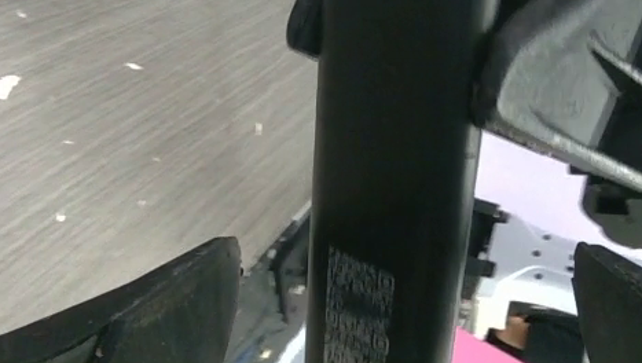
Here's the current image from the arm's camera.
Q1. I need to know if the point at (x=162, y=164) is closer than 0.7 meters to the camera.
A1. yes

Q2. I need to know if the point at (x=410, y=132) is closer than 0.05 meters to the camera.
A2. no

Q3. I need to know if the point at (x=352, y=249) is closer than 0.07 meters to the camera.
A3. no

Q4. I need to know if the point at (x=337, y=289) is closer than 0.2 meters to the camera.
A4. yes

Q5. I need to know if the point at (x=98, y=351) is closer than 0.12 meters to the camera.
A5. yes

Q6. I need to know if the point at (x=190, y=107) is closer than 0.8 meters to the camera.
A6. yes

